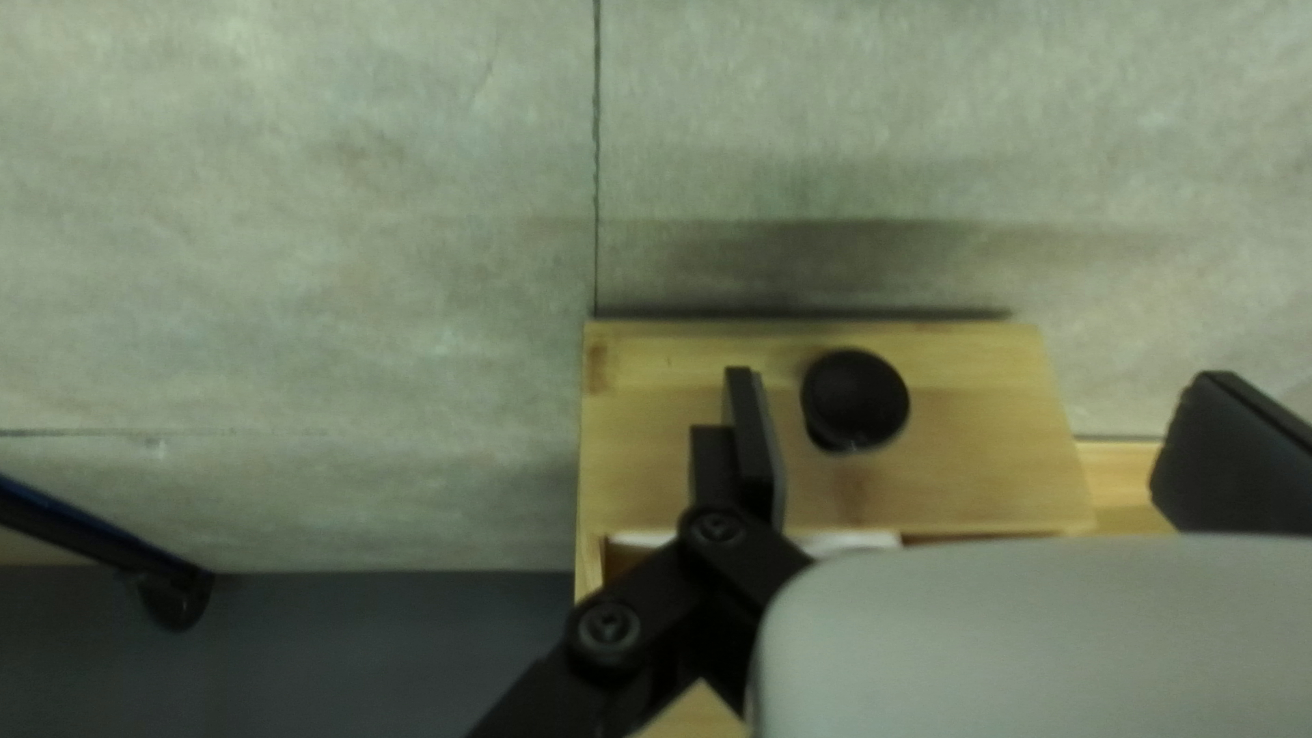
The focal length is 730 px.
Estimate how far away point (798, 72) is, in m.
0.16
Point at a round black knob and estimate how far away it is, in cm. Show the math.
Location: (854, 388)
Opposite edges: (803, 410), (906, 389)
Apparent span = √((906 − 803)² + (410 − 389)²) = 105 px
Real span ≈ 3.1 cm
Distance from the camera = focal length × real span / apparent span = 730 × 3.1 / 105 = 21.6 cm
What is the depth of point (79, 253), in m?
0.22
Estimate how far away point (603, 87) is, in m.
0.17
